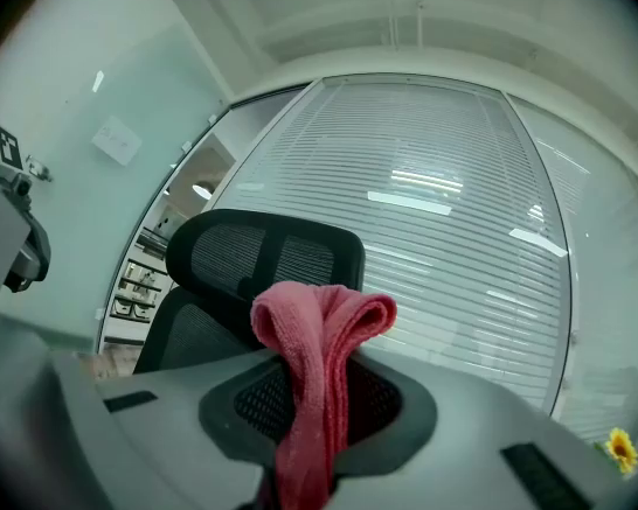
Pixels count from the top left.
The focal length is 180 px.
Depth estimate for the surface at x=439, y=198, please. Answer in metres.
roughly 0.374 m
Is the chair at x=240, y=255 farther from the camera than the cloth at x=317, y=336, or is it the other way around?
the chair
Measure the straight-line distance from the cloth at x=317, y=336 to the chair at x=240, y=255. Answer in metres.
roughly 0.231 m
